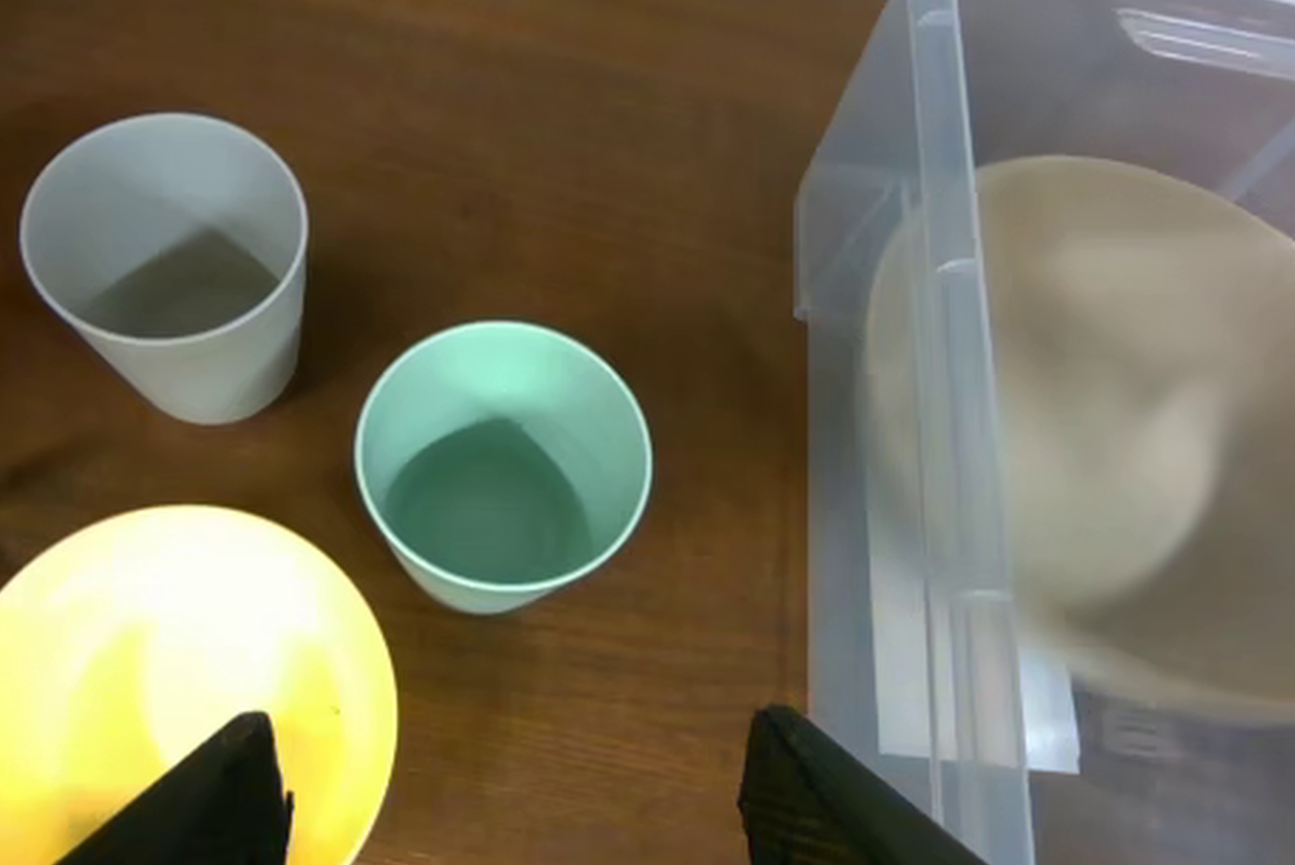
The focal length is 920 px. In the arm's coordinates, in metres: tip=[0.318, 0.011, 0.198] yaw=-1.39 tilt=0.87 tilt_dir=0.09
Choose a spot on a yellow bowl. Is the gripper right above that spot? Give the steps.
Yellow bowl: pixel (185, 619)
Going straight down, the gripper lands at: (443, 806)
Offset right in the picture ≈ -0.085 m
Offset up in the picture ≈ 0.053 m
Picture right, in the arm's axes = (cos(yaw), sin(yaw)) = (cos(-1.39), sin(-1.39)) = (0.180, -0.984)
Picture up, in the arm's axes = (-sin(yaw), cos(yaw)) = (0.984, 0.180)
Move = offset right × picture right + offset up × picture up = -0.085 × (0.180, -0.984) + 0.053 × (0.984, 0.180) = (0.037, 0.093) m
New position = tip + move = (0.318, 0.011) + (0.037, 0.093) = (0.355, 0.104) m
Length of the move = √(0.037² + 0.093²) = 0.100 m
Lined up (within 0.02 m)? 0.100 ≥ 0.02, so no
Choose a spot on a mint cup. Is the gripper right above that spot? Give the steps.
Mint cup: pixel (505, 449)
Going straight down, the gripper lands at: (443, 806)
Offset right in the picture ≈ 0.015 m
Offset up in the picture ≈ 0.116 m
Picture right, in the arm's axes = (cos(yaw), sin(yaw)) = (cos(-1.39), sin(-1.39)) = (0.180, -0.984)
Picture up, in the arm's axes = (-sin(yaw), cos(yaw)) = (0.984, 0.180)
Move = offset right × picture right + offset up × picture up = 0.015 × (0.180, -0.984) + 0.116 × (0.984, 0.180) = (0.117, 0.006) m
New position = tip + move = (0.318, 0.011) + (0.117, 0.006) = (0.435, 0.017) m
Length of the move = √(0.117² + 0.006²) = 0.117 m
Lined up (within 0.02 m)? 0.117 ≥ 0.02, so no
